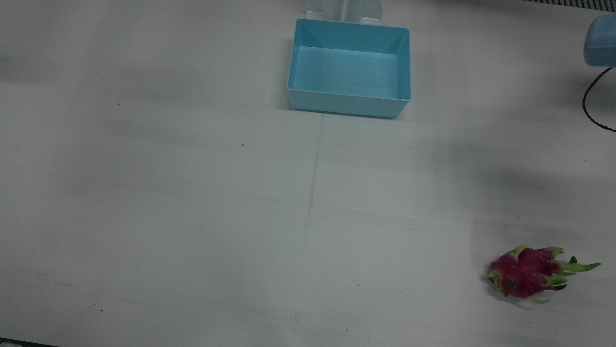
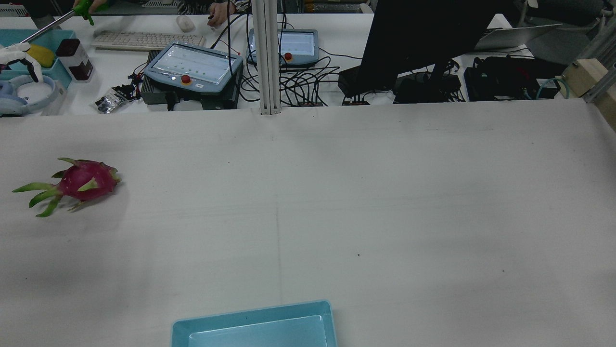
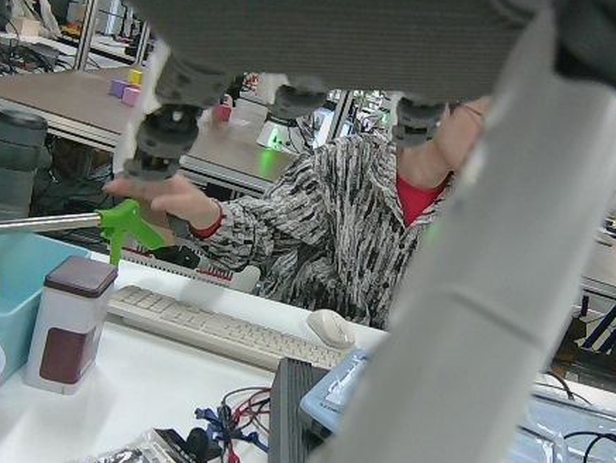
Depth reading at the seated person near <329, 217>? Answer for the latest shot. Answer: Approximately 1.212m.
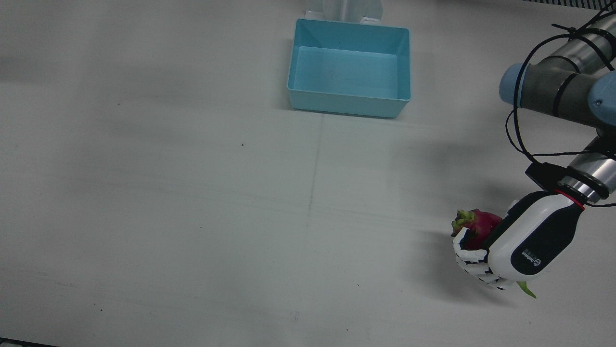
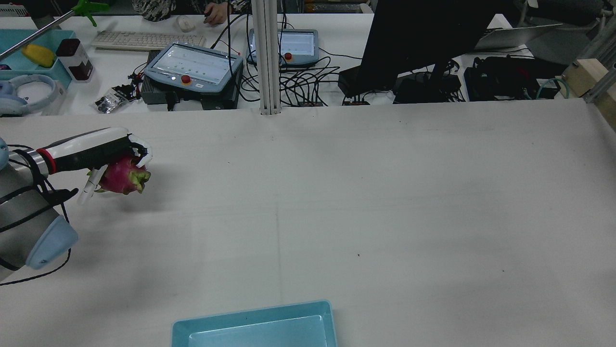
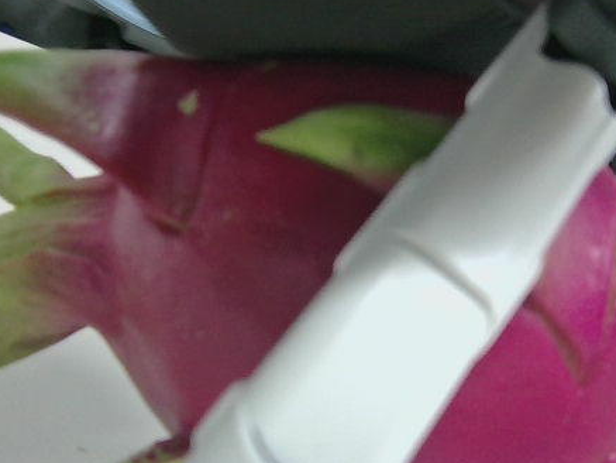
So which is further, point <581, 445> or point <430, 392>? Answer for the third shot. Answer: point <581, 445>
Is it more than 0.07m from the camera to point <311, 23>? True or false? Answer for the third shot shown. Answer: true
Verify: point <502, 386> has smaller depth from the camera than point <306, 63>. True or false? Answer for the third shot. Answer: true
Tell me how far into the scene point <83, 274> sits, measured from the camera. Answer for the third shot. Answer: Looks like 0.742m.
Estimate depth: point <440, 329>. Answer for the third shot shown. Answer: Depth: 0.065m.
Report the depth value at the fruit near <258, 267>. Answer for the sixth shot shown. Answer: 0.095m from the camera.
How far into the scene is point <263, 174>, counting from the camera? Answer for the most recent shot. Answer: Approximately 0.095m.
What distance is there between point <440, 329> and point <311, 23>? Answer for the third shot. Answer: About 0.049m apart.
